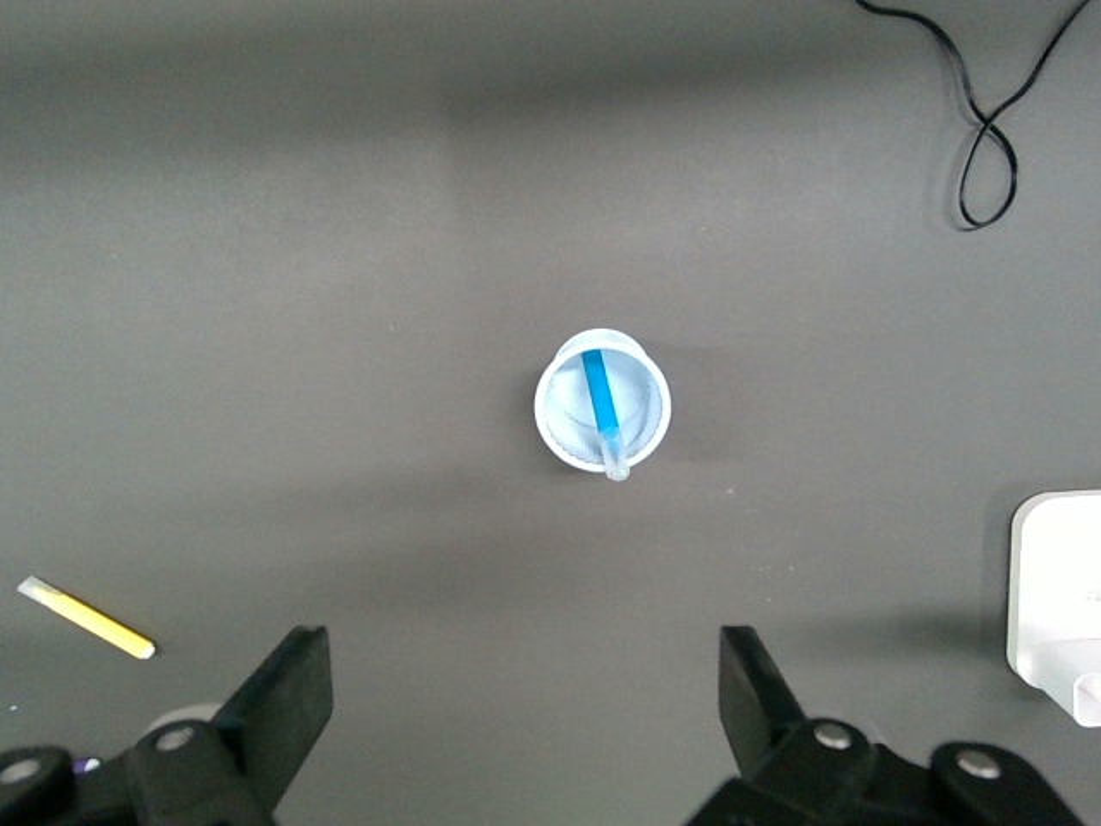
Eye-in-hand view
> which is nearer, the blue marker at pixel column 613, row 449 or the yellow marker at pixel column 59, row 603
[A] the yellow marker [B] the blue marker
B
